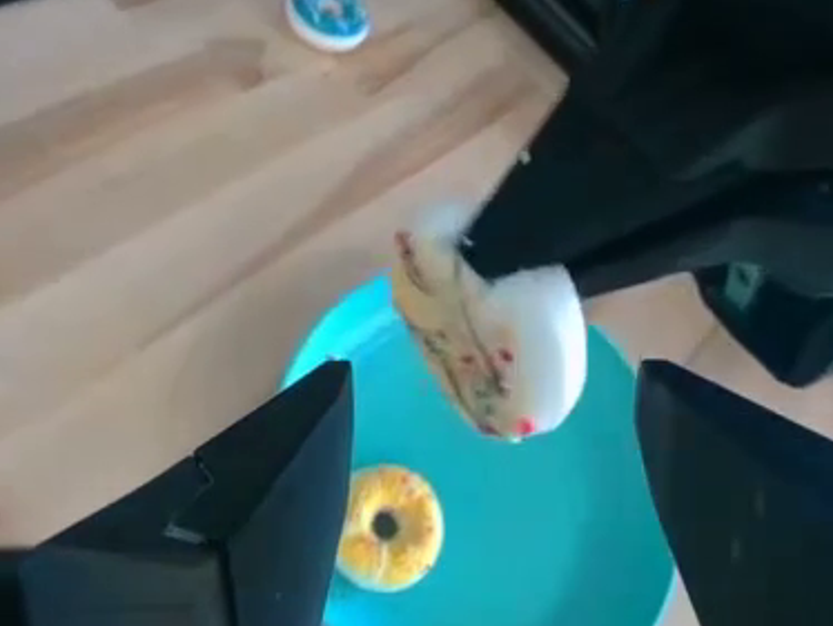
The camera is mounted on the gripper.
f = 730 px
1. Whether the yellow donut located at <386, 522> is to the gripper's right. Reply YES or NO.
NO.
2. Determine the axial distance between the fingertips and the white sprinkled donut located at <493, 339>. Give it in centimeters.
2.4cm.
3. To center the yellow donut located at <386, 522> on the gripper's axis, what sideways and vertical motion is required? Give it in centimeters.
Left 3.4cm, then down 14.1cm.
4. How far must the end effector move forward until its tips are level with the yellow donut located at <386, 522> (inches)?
5.8in.
